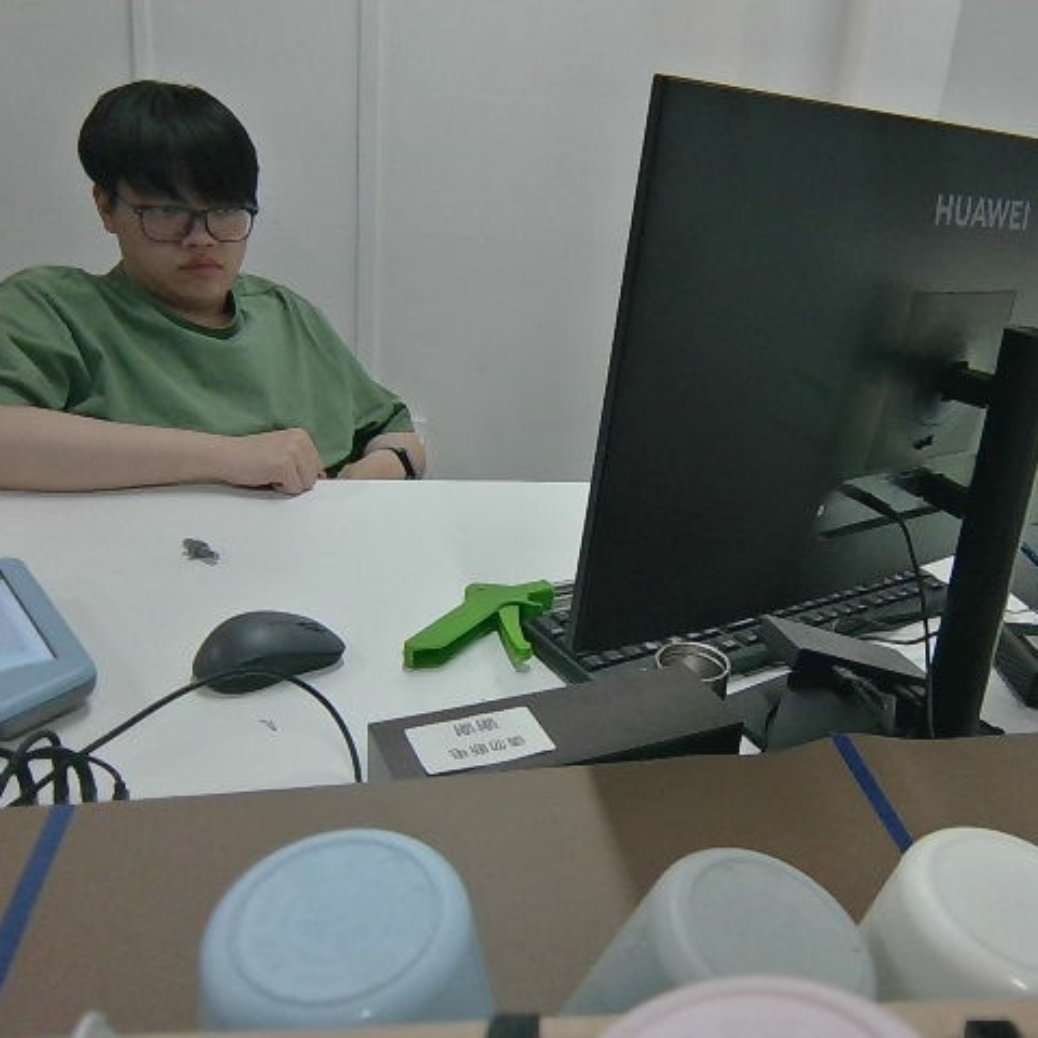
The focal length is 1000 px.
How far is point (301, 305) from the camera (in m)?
1.44
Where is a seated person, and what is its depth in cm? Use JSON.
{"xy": [167, 368], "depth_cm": 119.7}
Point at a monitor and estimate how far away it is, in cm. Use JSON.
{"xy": [837, 368], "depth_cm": 60.5}
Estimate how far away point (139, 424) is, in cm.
114.5
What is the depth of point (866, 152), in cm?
55.1
